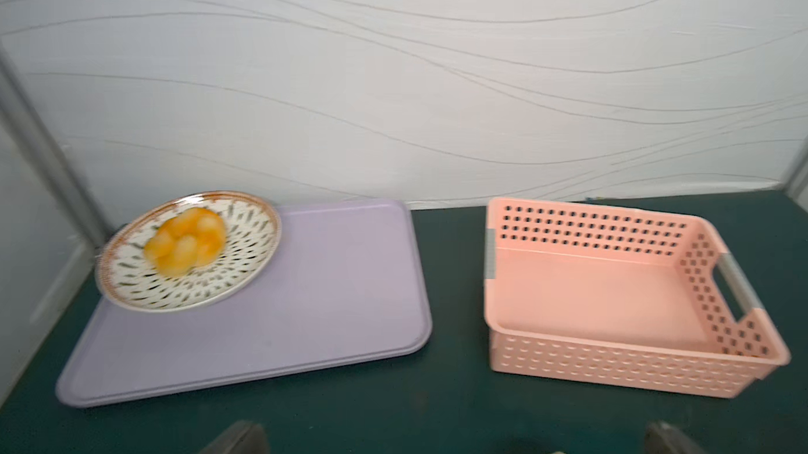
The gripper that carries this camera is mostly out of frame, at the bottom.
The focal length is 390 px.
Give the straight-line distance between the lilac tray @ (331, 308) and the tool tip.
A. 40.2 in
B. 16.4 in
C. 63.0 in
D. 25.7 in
B
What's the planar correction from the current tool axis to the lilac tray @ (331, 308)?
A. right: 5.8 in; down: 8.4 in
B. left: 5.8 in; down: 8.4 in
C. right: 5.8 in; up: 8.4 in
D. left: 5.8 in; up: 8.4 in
B
